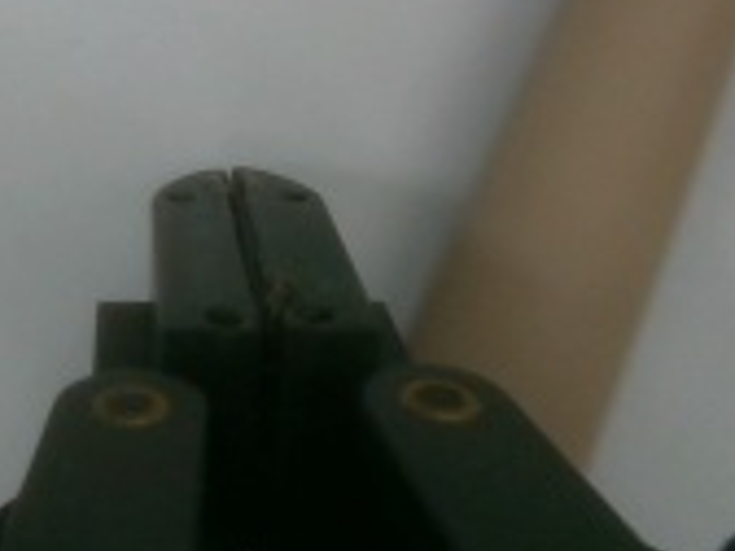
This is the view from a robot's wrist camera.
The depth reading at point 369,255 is 10 cm.
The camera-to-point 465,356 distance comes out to 9 cm.
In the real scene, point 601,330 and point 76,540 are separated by 5 cm, point to point.
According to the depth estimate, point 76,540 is 6 cm from the camera.
